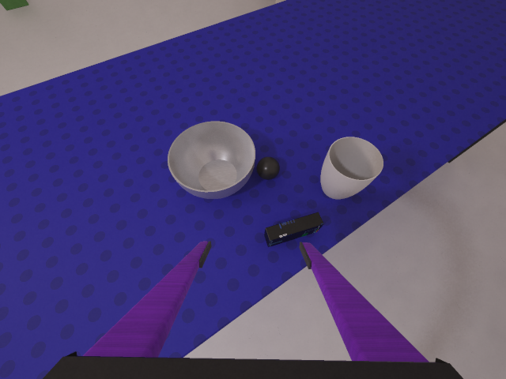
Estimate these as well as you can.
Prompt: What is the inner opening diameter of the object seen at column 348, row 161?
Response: Approximately 0.072 m.

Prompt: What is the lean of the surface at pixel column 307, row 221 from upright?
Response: Approximately 90 degrees.

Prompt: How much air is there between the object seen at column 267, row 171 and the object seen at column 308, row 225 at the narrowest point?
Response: Approximately 0.085 m.

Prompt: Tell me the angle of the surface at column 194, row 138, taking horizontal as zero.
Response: Approximately 77 degrees.

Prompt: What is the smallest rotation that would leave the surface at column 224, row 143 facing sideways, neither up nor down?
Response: Approximately 31 degrees.

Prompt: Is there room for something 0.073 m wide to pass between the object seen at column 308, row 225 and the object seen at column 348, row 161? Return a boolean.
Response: False

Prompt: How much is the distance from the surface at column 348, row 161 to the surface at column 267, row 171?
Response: Approximately 0.135 m.

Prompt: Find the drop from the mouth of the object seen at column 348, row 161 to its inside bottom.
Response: Approximately 0.084 m.

